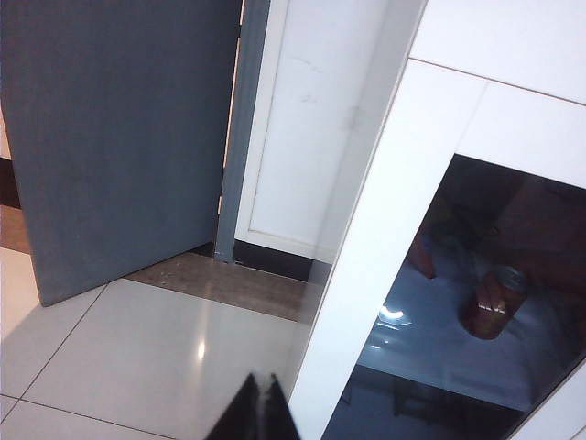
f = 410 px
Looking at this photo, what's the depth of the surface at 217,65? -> about 101.7 cm
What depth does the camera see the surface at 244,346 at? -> about 113.9 cm
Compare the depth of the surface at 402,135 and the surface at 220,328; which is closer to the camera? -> the surface at 402,135
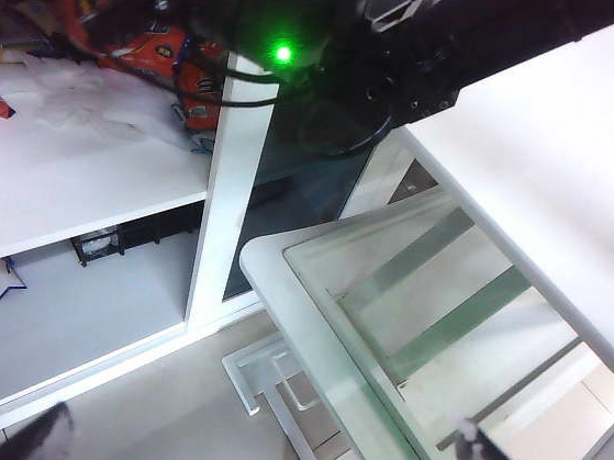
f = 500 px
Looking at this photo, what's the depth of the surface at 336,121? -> about 32.0 cm
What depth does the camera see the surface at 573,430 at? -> about 117.6 cm
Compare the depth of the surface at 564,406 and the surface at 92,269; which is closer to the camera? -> the surface at 92,269
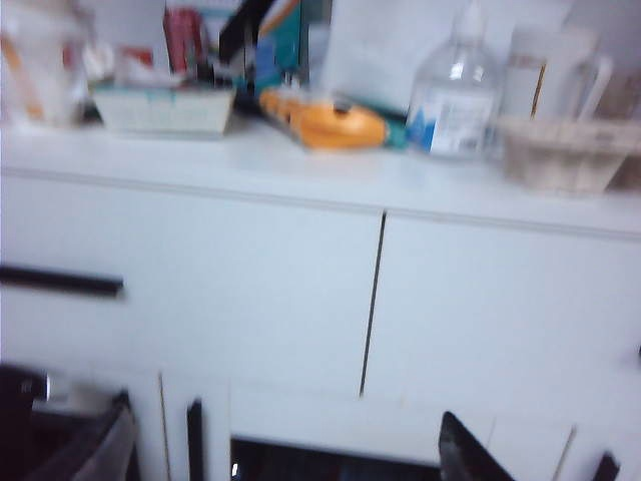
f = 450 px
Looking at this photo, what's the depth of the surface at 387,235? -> about 36.6 cm
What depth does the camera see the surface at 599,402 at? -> about 40.5 cm
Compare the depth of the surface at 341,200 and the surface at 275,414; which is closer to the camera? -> the surface at 341,200
